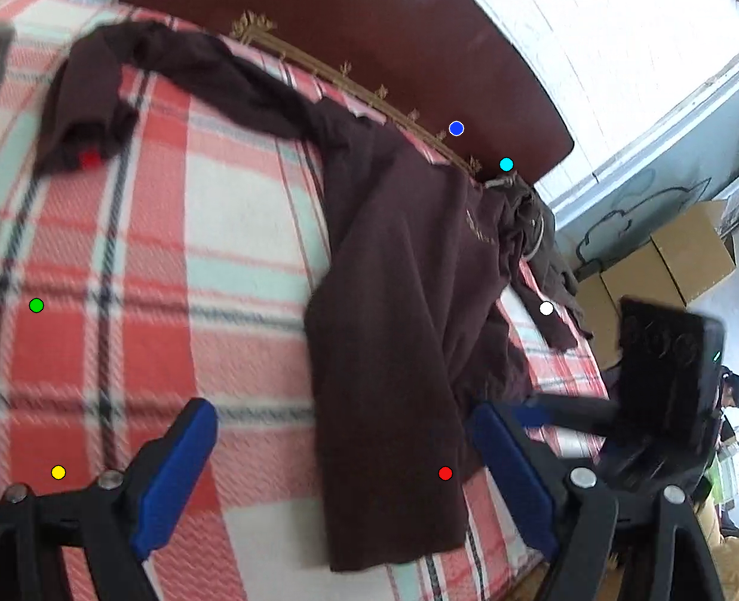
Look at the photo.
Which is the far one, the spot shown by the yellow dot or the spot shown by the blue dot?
The spot shown by the blue dot
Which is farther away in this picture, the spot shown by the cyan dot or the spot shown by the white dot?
The spot shown by the cyan dot
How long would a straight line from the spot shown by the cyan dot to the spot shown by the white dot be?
34 cm
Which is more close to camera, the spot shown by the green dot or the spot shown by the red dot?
The spot shown by the green dot
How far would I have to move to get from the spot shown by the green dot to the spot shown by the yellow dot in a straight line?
6 cm
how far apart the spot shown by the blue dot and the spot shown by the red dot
58 cm
